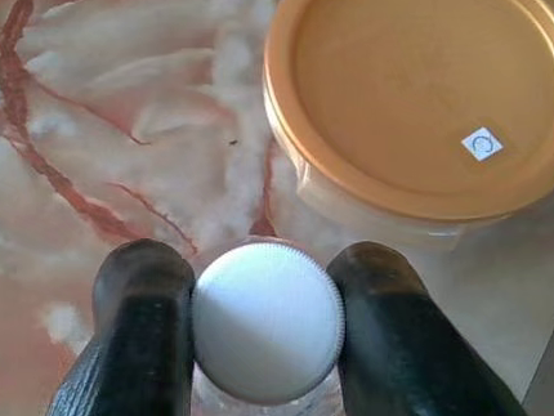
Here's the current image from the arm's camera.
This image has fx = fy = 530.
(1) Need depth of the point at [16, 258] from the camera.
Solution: Approx. 198 millimeters.
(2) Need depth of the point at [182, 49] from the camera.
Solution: Approx. 236 millimeters.
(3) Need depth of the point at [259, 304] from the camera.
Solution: Approx. 85 millimeters.
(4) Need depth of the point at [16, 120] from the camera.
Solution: Approx. 218 millimeters.
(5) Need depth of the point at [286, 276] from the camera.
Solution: Approx. 87 millimeters.
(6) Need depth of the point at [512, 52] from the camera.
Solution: Approx. 192 millimeters.
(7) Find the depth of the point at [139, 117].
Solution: Approx. 223 millimeters.
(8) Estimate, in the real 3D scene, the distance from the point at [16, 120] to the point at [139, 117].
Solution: Approx. 54 millimeters.
